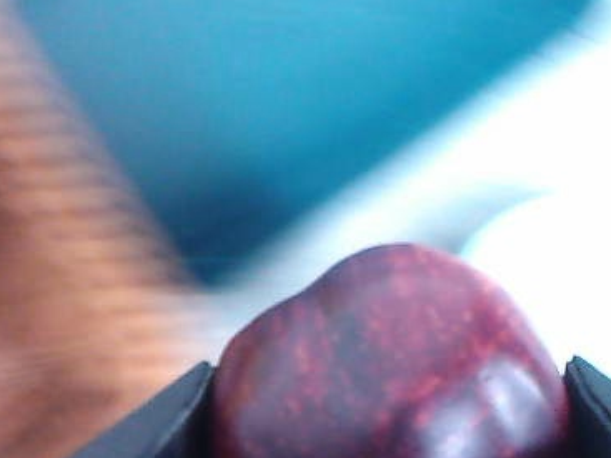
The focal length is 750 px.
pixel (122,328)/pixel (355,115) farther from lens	Pixel (355,115).
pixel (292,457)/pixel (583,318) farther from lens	Pixel (583,318).
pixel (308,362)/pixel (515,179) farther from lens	Pixel (515,179).
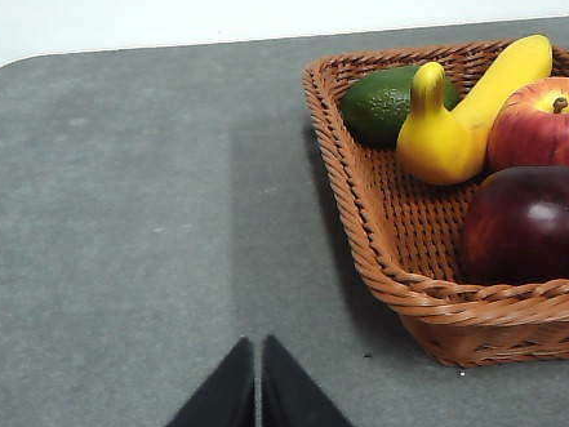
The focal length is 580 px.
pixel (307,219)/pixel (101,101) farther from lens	Pixel (101,101).
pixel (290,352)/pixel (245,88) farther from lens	Pixel (245,88).
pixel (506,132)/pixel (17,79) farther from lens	Pixel (17,79).
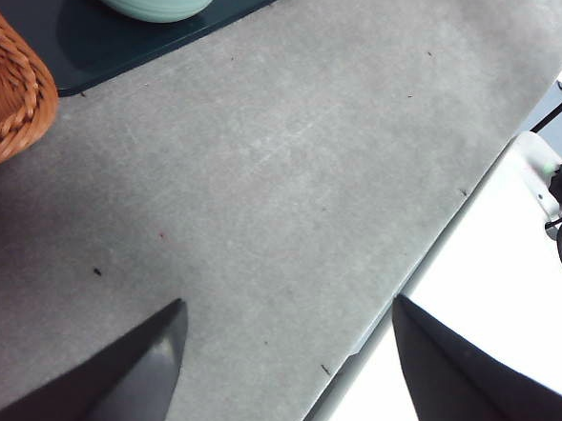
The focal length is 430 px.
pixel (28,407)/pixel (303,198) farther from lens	Pixel (303,198).
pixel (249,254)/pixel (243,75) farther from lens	Pixel (243,75).
